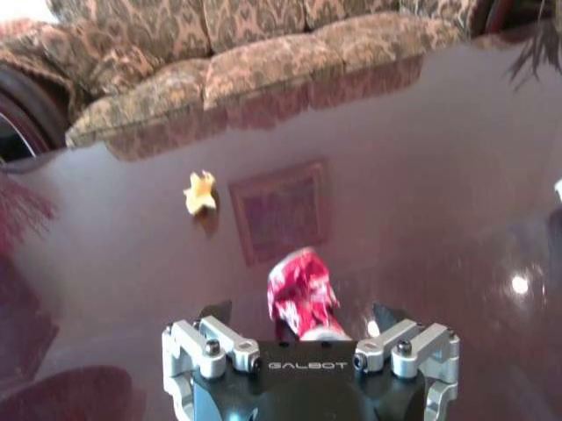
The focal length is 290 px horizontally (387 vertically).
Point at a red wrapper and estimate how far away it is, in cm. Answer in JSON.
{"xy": [301, 293], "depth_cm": 26.9}
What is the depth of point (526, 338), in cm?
24.5
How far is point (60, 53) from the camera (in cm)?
113.0
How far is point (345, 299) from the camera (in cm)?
29.9
